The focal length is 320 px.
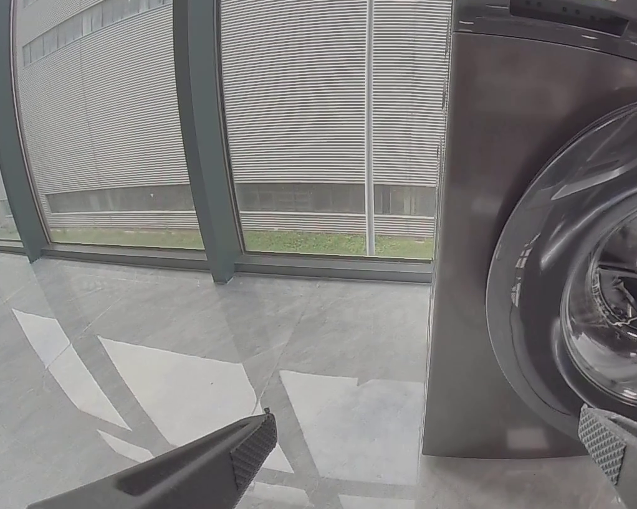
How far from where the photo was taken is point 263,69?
3.438 ft

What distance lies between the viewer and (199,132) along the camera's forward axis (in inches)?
42.79

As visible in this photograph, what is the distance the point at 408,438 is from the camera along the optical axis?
0.621 meters

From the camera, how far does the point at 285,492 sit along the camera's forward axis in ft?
1.854

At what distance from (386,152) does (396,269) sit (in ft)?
1.401

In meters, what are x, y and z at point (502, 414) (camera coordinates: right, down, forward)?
(0.289, 0.273, 0.444)

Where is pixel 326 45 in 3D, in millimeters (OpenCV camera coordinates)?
(-10, -666, 949)

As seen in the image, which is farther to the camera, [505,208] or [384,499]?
[384,499]

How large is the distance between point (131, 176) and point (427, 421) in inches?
58.65

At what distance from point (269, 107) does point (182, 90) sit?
11.72 inches

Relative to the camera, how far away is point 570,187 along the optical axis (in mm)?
243

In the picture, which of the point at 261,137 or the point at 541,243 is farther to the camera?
the point at 261,137

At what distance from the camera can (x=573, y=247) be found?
27.9 centimetres

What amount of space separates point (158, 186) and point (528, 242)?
4.730 feet

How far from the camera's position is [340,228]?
1.239 meters

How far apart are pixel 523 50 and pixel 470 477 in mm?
706

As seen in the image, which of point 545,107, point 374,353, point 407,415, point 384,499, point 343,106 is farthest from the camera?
point 343,106

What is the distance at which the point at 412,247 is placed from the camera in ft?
3.862

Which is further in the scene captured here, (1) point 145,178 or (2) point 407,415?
(1) point 145,178

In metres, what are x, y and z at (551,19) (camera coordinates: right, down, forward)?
(0.194, -0.222, 0.203)

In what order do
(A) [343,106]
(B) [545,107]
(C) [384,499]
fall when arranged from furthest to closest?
(A) [343,106] > (C) [384,499] > (B) [545,107]

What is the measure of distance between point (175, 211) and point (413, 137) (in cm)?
102.3

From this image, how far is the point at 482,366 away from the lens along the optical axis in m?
0.408
